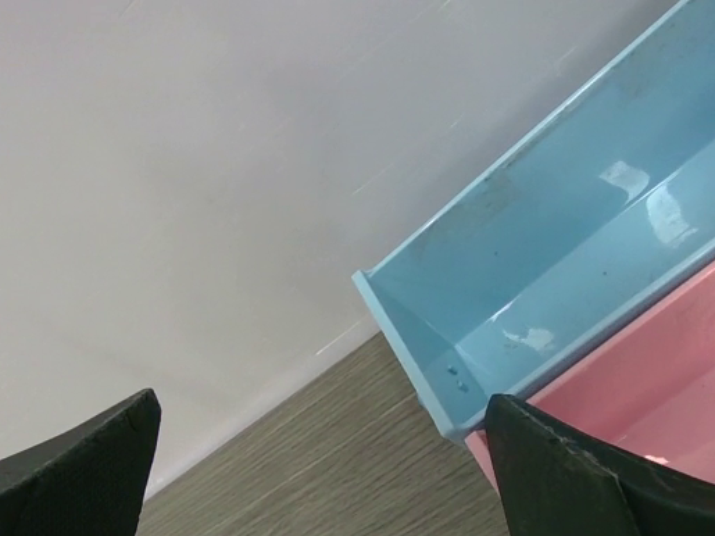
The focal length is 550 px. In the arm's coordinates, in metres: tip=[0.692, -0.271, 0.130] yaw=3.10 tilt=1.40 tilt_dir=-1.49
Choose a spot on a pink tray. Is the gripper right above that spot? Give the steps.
Pink tray: pixel (683, 389)
Where the gripper would land: (474, 475)
Gap right in the picture ≈ 0.081 m
Gap up in the picture ≈ 0.016 m
Picture right, in the arm's axes = (cos(yaw), sin(yaw)) = (cos(3.10), sin(3.10)) = (-0.999, 0.042)
Picture up, in the arm's axes = (-sin(yaw), cos(yaw)) = (-0.042, -0.999)
Move = gap right × picture right + gap up × picture up = 0.081 × (-0.999, 0.042) + 0.016 × (-0.042, -0.999) = (-0.082, -0.013) m
Goal = tip + move = (0.692, -0.271) + (-0.082, -0.013) = (0.610, -0.284) m
Length of the move = √((-0.082)² + (-0.013)²) = 0.083 m
Lined up (within 0.02 m)? 0.083 ≥ 0.02, so no
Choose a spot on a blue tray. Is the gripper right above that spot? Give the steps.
Blue tray: pixel (655, 167)
Where the gripper would land: (474, 475)
Gap right in the picture ≈ 0.096 m
Gap up in the picture ≈ 0.101 m
Picture right, in the arm's axes = (cos(yaw), sin(yaw)) = (cos(3.10), sin(3.10)) = (-0.999, 0.042)
Picture up, in the arm's axes = (-sin(yaw), cos(yaw)) = (-0.042, -0.999)
Move = gap right × picture right + gap up × picture up = 0.096 × (-0.999, 0.042) + 0.101 × (-0.042, -0.999) = (-0.100, -0.097) m
Goal = tip + move = (0.692, -0.271) + (-0.100, -0.097) = (0.592, -0.368) m
Length of the move = √((-0.100)² + (-0.097)²) = 0.139 m
Lined up (within 0.02 m)? 0.139 ≥ 0.02, so no
